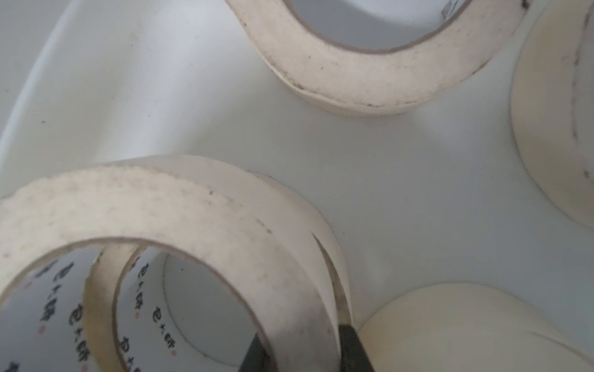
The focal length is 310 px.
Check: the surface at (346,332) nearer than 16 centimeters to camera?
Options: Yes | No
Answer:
Yes
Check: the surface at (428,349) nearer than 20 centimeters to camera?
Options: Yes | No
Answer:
Yes
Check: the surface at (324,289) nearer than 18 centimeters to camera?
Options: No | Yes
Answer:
Yes
